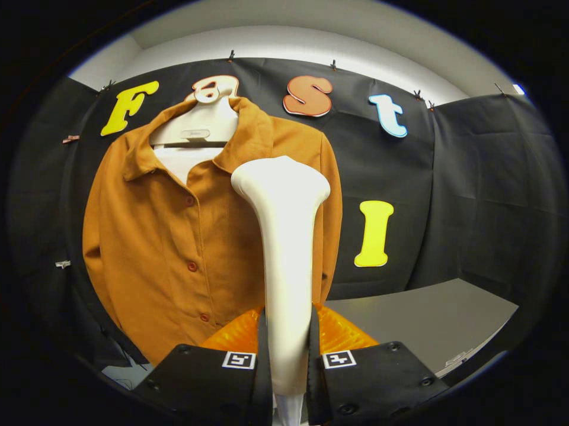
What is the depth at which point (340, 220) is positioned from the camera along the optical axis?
26.7cm

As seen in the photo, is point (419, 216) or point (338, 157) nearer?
point (338, 157)

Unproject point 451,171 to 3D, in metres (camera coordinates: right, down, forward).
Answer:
(0.817, -0.247, 0.666)

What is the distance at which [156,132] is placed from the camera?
0.781ft

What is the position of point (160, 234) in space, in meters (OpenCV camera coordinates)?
(-0.172, 0.032, 0.227)

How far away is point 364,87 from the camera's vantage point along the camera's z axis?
0.675 m

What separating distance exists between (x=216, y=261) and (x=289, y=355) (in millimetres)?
171

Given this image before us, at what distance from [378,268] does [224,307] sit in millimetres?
720

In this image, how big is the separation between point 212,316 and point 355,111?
35.06 inches

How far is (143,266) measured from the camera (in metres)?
0.219

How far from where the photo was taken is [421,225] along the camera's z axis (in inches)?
30.14

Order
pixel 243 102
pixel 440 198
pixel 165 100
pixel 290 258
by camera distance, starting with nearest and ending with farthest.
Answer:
pixel 290 258, pixel 243 102, pixel 165 100, pixel 440 198

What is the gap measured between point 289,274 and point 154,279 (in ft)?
0.764

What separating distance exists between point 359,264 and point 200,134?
29.25 inches

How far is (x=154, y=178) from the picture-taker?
0.219 meters

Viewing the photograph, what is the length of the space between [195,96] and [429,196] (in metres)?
1.011

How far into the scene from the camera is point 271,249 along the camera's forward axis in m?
0.118

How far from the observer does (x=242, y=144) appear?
0.228 meters

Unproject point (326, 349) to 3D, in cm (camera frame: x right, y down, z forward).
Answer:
(2.0, 7.7, 7.1)

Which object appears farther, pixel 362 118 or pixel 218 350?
pixel 362 118

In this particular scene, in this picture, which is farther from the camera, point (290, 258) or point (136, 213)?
point (136, 213)

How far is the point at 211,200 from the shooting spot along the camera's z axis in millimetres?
235

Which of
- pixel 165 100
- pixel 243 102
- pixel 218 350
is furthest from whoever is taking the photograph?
pixel 165 100
